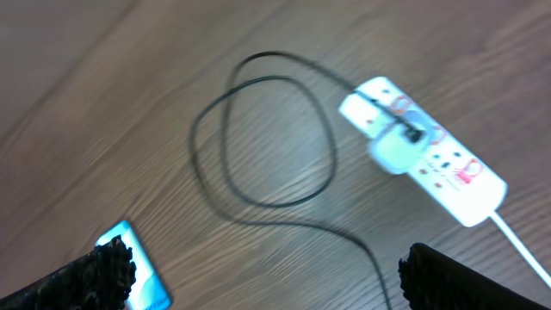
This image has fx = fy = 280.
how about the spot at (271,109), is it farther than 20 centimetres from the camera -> yep
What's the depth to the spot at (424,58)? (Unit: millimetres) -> It's roughly 346 millimetres from the lens.
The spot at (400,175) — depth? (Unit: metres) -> Around 0.356 metres.
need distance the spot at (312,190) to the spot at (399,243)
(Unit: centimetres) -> I get 12.9 centimetres.
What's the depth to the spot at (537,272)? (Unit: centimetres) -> Close to 32.2 centimetres.
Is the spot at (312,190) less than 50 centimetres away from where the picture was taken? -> yep
